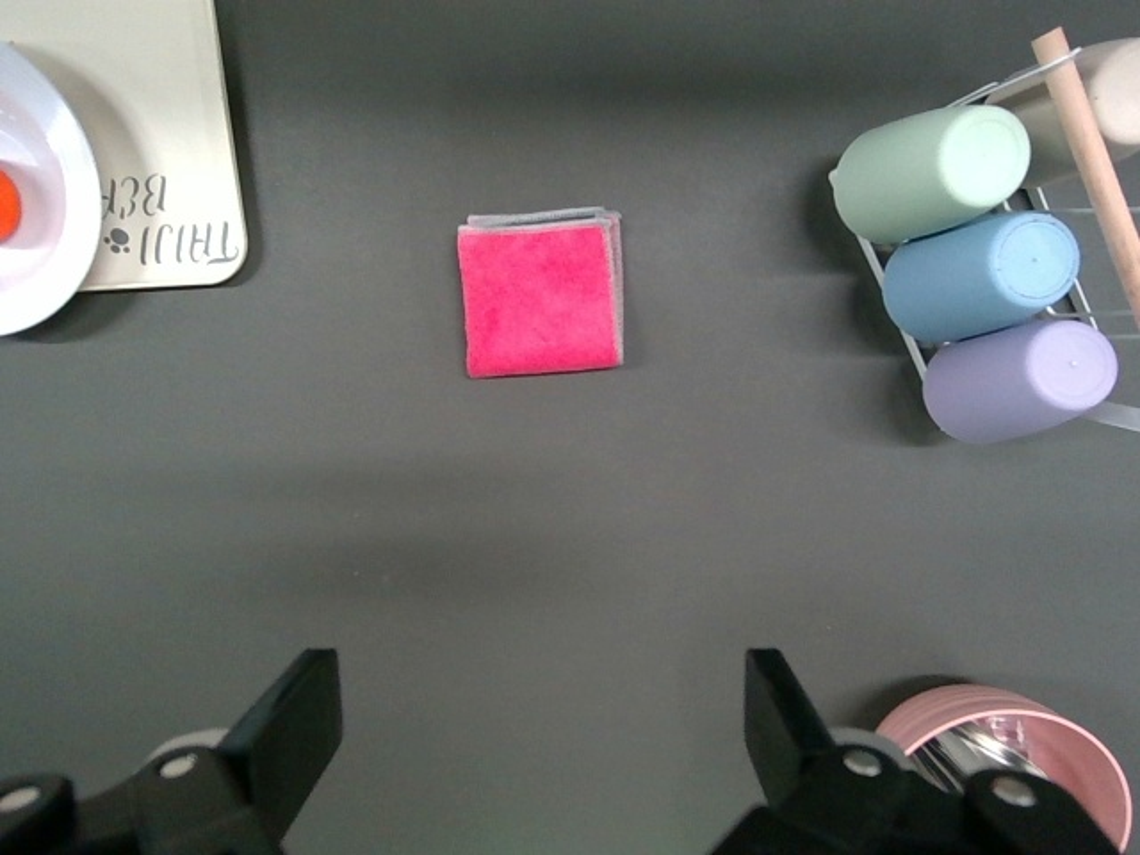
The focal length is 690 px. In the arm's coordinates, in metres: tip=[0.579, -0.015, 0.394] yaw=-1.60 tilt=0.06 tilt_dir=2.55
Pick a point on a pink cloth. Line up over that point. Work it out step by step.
Pink cloth: pixel (540, 275)
Going straight down, the gripper lands at: (573, 421)
Error right in the image ≈ -0.023 m
Error up in the image ≈ 0.113 m
Image right, in the arm's axes = (cos(yaw), sin(yaw)) = (cos(-1.60), sin(-1.60)) = (-0.029, -1.000)
Image up, in the arm's axes = (-sin(yaw), cos(yaw)) = (1.000, -0.029)
Move = error right · image right + error up · image up = -0.023 · (-0.029, -1.000) + 0.113 · (1.000, -0.029) = (0.114, 0.020) m
Goal = tip + move = (0.579, -0.015) + (0.114, 0.020) = (0.693, 0.005) m
Length of the move = √(0.114² + 0.020²) = 0.116 m
Lined up to begin with (within 0.02 m)? 0.116 ≥ 0.02, so no
